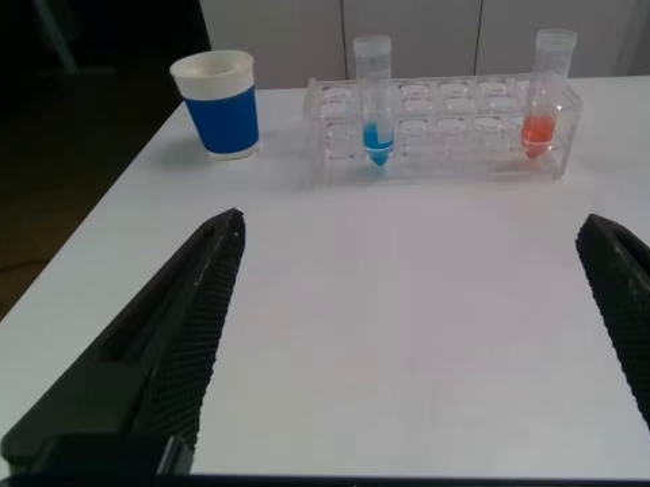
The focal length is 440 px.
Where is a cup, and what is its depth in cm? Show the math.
Position in the image: (229, 92)
Endpoints: (210, 52), (218, 159)
Span in the image = sqrt((218 - 210)^2 + (159 - 52)^2) = 107 px
Actual span: about 10.9 cm
Depth = focal length * actual span / span in the image = 440 * 10.9 / 107 = 44.8 cm
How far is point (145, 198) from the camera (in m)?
0.418
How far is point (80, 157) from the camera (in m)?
2.040
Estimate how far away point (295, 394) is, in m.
0.257
